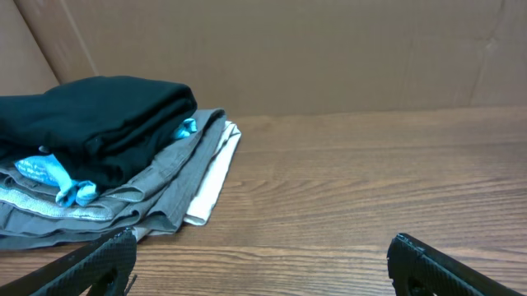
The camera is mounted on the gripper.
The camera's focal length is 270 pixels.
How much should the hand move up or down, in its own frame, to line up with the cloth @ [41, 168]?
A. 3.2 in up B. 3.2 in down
B
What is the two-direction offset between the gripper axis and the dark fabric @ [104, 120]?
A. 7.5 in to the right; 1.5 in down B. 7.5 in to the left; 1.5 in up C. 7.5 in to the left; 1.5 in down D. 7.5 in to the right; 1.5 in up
C
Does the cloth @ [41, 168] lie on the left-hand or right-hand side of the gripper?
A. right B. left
B
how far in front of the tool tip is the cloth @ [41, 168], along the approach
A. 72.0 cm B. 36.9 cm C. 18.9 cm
C
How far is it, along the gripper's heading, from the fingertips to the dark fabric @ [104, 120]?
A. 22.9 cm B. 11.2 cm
A
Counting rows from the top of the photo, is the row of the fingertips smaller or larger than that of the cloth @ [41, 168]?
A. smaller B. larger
B
